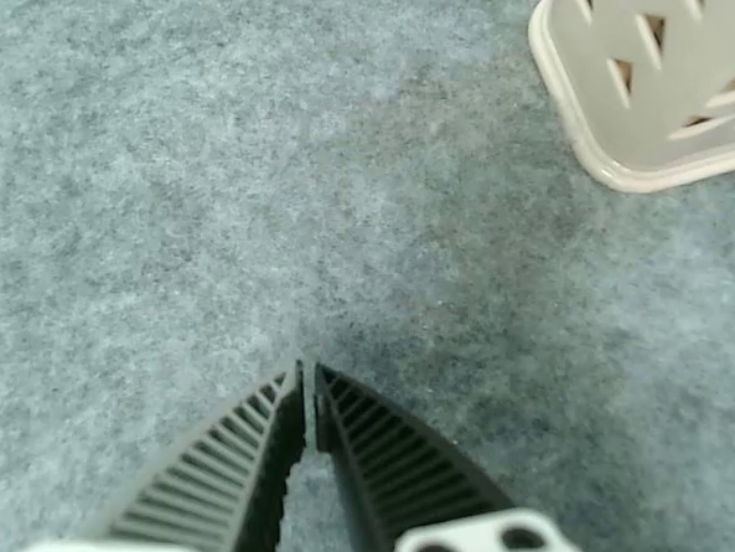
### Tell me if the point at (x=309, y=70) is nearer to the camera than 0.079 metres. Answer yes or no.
no

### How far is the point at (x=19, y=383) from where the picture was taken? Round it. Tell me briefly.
I'd estimate 0.16 metres.

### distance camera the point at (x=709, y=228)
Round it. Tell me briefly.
It's about 0.17 metres away.

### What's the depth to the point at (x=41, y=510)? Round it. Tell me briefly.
Maybe 0.16 metres.

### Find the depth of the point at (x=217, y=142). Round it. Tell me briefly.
0.17 metres.

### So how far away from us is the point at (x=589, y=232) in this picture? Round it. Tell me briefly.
It's about 0.17 metres away.

